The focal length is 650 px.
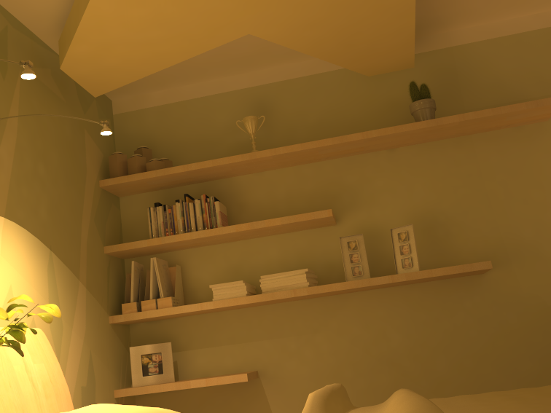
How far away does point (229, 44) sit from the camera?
369 centimetres

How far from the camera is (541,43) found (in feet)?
12.6

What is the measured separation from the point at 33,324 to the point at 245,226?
4.14ft

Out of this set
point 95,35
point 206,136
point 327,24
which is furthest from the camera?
point 206,136

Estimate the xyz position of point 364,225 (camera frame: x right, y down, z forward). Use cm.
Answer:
(52, 11, 380)

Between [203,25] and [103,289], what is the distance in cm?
160

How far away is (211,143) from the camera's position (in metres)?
4.05

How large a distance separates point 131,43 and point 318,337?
1912mm

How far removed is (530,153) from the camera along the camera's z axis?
3.72 m

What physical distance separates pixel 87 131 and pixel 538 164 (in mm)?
2593

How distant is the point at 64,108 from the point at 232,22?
3.74 feet

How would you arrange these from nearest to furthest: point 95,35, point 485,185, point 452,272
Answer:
point 95,35
point 452,272
point 485,185

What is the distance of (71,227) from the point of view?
3341mm

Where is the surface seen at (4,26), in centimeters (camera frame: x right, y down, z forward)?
(-128, -85, 297)

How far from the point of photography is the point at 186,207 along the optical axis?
148 inches

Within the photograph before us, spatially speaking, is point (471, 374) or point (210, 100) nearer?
point (471, 374)

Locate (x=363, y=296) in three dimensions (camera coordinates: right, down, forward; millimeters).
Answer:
(498, 509, 3722)

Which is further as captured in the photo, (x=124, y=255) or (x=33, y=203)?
(x=124, y=255)

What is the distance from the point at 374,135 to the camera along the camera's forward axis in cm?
358

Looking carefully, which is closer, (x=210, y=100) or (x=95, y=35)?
(x=95, y=35)

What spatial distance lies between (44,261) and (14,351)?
0.63m

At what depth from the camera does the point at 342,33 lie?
3220 millimetres

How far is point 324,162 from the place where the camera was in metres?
3.91
